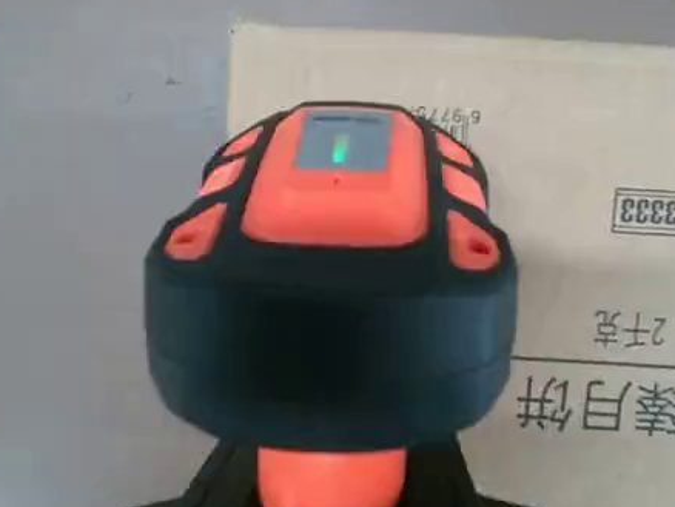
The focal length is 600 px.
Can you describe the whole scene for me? A black and orange handheld device, which looks like a barcode scanner, is held over a tan cardboard surface printed with upside-down Chinese characters and numbers. A small green light glows on a grey panel on top of the device. The surface to the left is plain grey.
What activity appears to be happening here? Scanning a cardboard box's barcode
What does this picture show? It shows a black and orange device that looks like a handheld scanner, with a green light on top, in front of printed tan cardboard on a grey surface.
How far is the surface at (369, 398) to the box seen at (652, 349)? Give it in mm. 160 mm
